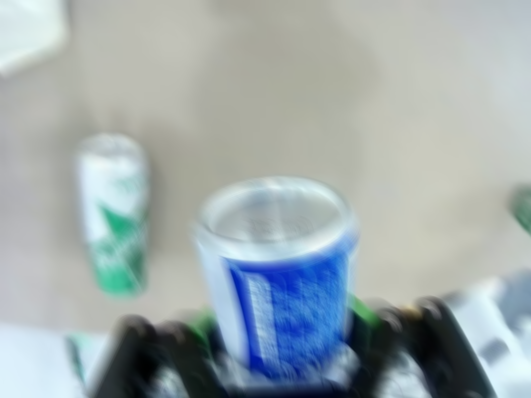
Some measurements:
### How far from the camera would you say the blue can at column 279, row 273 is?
3.0 inches.

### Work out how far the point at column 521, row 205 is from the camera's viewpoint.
10.7 inches.

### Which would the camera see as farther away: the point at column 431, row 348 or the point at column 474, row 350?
The point at column 474, row 350.

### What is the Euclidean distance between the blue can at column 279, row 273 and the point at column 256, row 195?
1.4 inches.

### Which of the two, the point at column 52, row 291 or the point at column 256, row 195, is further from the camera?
The point at column 52, row 291.

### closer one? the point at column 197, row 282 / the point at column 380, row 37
The point at column 380, row 37.

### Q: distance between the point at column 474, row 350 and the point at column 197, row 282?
22.8 inches.

